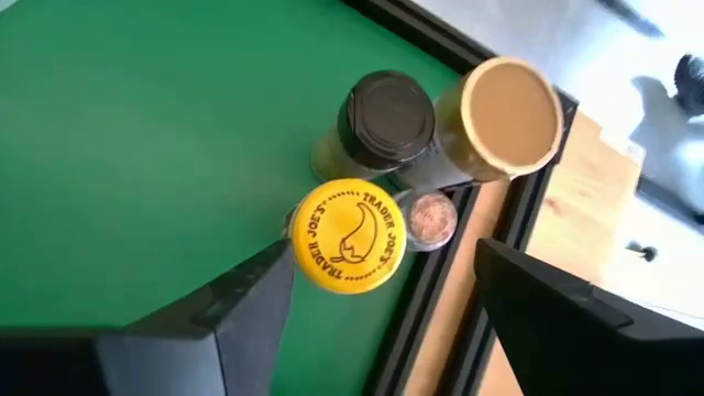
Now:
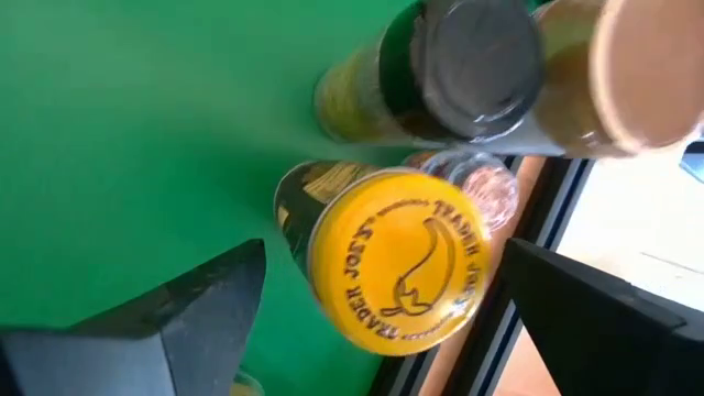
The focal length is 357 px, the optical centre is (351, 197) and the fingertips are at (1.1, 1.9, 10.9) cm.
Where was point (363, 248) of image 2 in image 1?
[319, 219]
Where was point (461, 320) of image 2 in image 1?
[388, 273]
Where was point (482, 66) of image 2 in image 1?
[396, 119]
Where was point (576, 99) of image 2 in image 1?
[461, 138]
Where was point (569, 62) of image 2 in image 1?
[454, 117]
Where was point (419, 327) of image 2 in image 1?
[357, 272]
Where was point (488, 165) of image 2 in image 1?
[431, 193]
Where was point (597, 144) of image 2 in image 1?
[479, 165]
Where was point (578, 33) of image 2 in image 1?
[456, 101]
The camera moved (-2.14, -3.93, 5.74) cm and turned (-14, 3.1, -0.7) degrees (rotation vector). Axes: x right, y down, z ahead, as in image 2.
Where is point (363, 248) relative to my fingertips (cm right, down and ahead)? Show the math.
Same point in image 1: (319, 219)
Lens distortion: small
With the camera's turn undone = (319, 219) rotated by (14, -3.1, 0.7) degrees = (299, 130)
Disparity in y = 130 - 248 = -118 px
Pixels from centre = 130 - 197 = -67 px
Depth = (focal length × move down - pixels from centre × move ahead) / disparity = (357 × (-3.93) - (-67) × 5.74) / (-118) = (-1403.01 - (-384.58)) / (-118) = -1018.43 / (-118) = 8.6 cm
Right of the camera = (x - centre x) × depth / focal length = (363 - 351) × 8.6 / 357 = 0.3 cm
Down from the camera = (y - centre y) × depth / focal length = (248 - 197) × 8.6 / 357 = 1.2 cm
From the fingertips = (right, down, depth) - fingertips = (0.3, 1.2, 8.6) - (1.1, 1.9, 10.9) = (-0.8, -0.7, -2.3) cm
Between the fingers? maybe
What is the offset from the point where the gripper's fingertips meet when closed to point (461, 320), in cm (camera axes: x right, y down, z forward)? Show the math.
Same point in image 1: (388, 273)
Lens distortion: small
With the camera's turn undone = (388, 273) rotated by (14, -3.1, 0.7) degrees = (368, 185)
Disparity in y = 185 - 320 = -135 px
Pixels from centre = 185 - 197 = -12 px
Depth = (focal length × move down - pixels from centre × move ahead) / disparity = (357 × (-3.93) - (-12) × 5.74) / (-135) = (-1403.01 - (-68.88)) / (-135) = -1334.13 / (-135) = 9.9 cm
Right of the camera = (x - centre x) × depth / focal length = (461 - 351) × 9.9 / 357 = 3.1 cm
Down from the camera = (y - centre y) × depth / focal length = (320 - 197) × 9.9 / 357 = 3.4 cm
From the fingertips = (right, down, depth) - fingertips = (3.1, 3.4, 9.9) - (1.1, 1.9, 10.9) = (2.0, 1.5, -1.0) cm
Between the fingers? maybe
